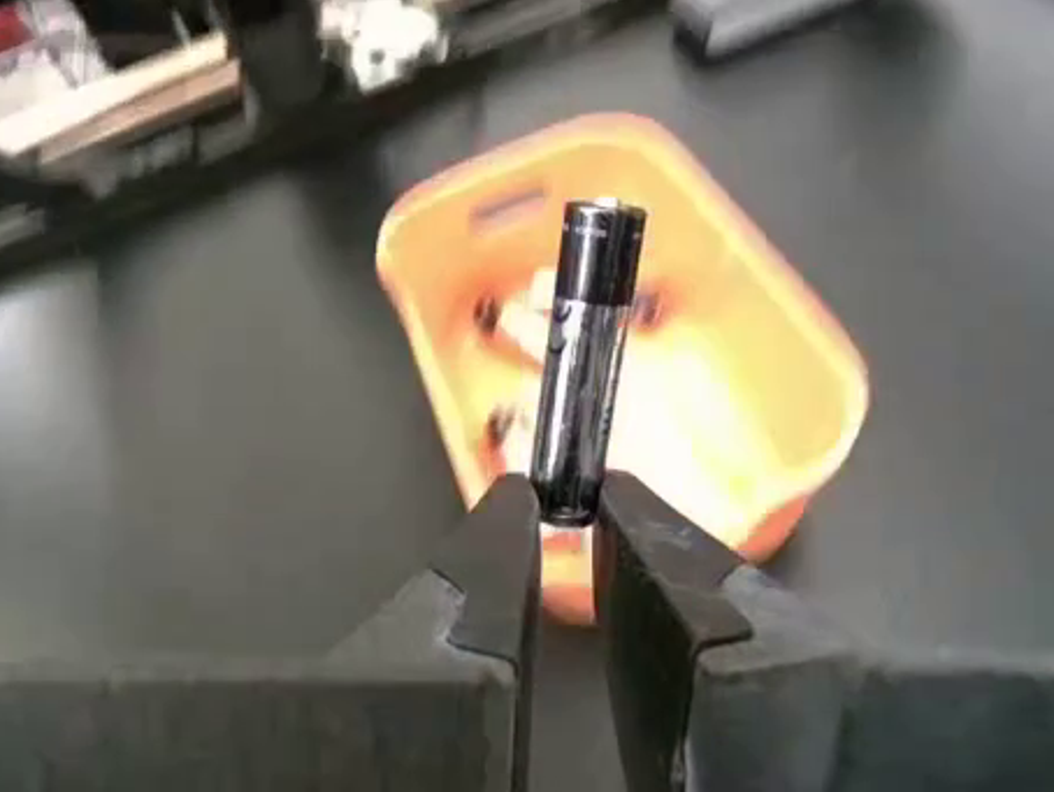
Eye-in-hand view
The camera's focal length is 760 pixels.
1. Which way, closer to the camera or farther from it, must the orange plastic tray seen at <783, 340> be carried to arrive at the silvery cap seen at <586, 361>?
closer
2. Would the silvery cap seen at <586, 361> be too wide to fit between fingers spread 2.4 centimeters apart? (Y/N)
N
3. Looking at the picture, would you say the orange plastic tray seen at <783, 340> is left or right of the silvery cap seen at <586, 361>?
right
